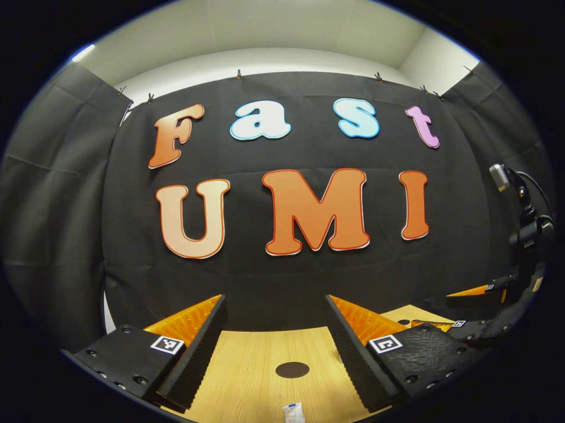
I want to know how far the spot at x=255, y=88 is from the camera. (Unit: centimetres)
68.3 cm.
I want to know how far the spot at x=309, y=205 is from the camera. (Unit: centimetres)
63.5 cm.
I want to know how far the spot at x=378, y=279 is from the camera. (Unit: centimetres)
60.9 cm.
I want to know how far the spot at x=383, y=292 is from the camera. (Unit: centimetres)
60.4 cm.
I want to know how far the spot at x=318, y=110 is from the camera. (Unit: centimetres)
66.4 cm.
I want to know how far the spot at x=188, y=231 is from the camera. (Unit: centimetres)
63.7 cm.
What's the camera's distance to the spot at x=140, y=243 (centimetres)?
62.4 cm.
